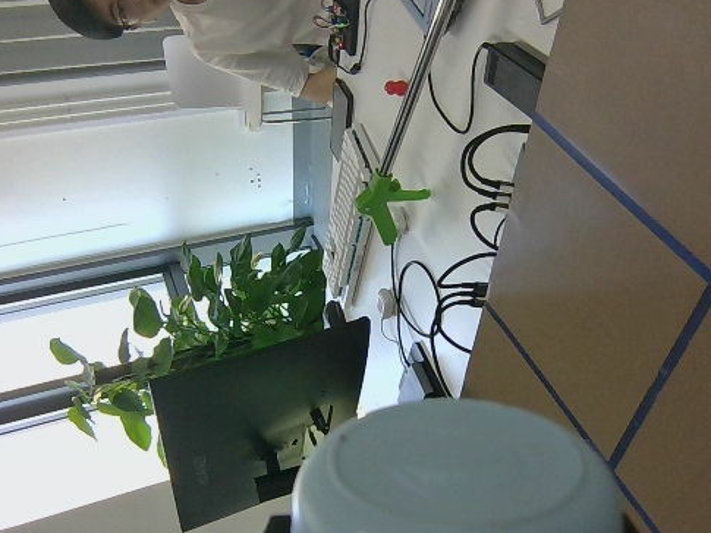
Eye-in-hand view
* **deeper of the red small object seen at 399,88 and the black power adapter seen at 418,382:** The black power adapter
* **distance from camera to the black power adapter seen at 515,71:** 716 millimeters
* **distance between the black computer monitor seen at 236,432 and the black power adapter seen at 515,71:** 649 millimeters
